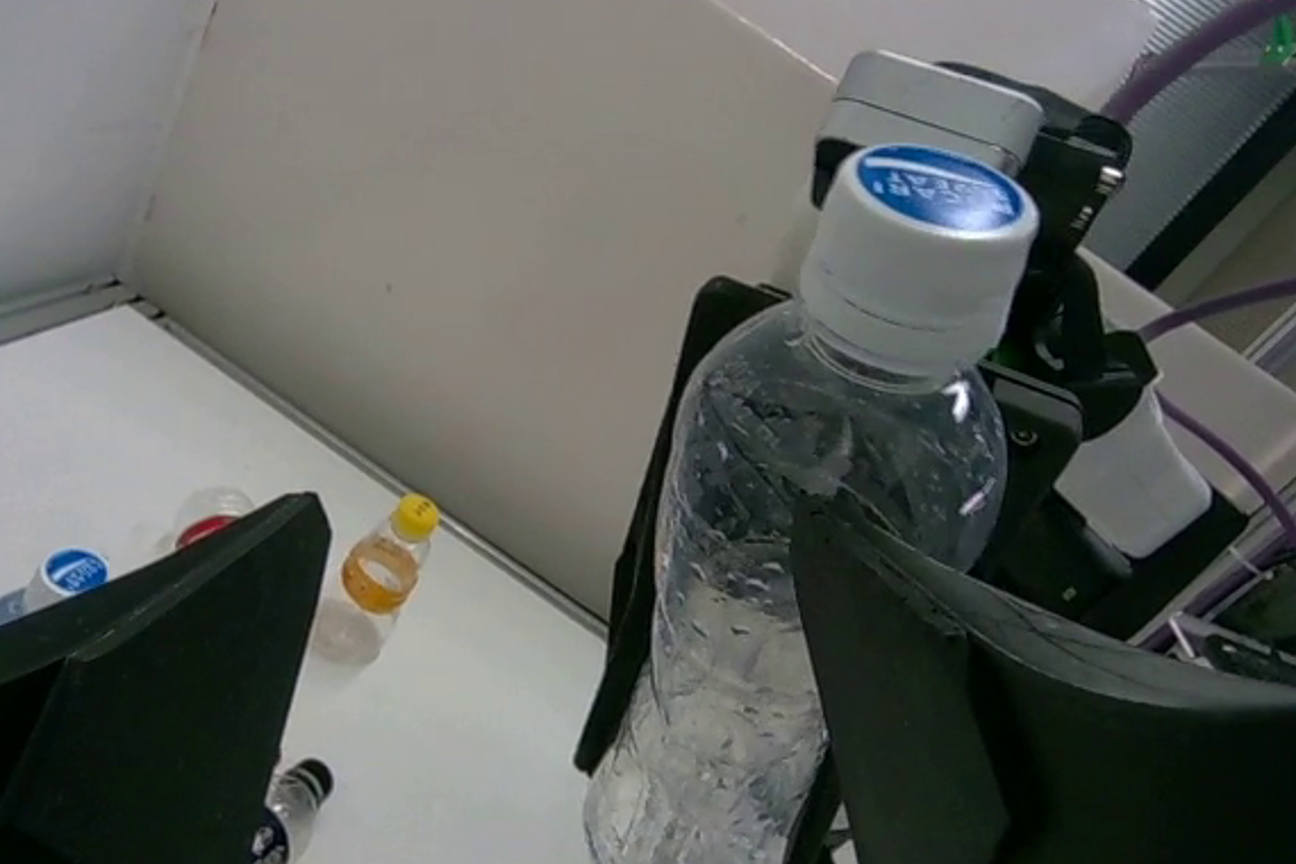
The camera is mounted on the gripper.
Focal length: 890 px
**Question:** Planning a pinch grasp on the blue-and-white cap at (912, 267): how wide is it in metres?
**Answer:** 0.029m.

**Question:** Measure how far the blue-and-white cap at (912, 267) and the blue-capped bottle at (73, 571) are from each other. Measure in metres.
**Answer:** 0.389m.

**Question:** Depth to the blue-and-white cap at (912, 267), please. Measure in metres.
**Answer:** 0.123m.

